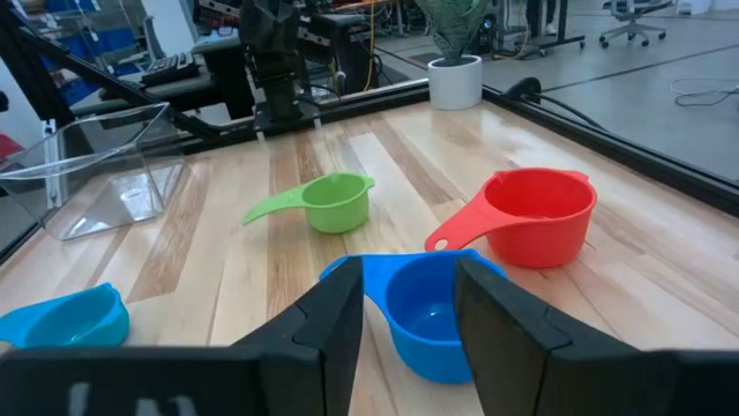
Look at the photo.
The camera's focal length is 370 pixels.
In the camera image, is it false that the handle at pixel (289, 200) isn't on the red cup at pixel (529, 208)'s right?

no

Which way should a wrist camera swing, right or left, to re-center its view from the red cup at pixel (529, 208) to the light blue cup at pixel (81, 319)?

left

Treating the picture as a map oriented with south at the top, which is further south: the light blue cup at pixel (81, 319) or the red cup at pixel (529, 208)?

the red cup

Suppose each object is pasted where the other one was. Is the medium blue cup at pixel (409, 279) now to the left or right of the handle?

left

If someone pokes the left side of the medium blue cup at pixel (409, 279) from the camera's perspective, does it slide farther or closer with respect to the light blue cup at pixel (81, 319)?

farther

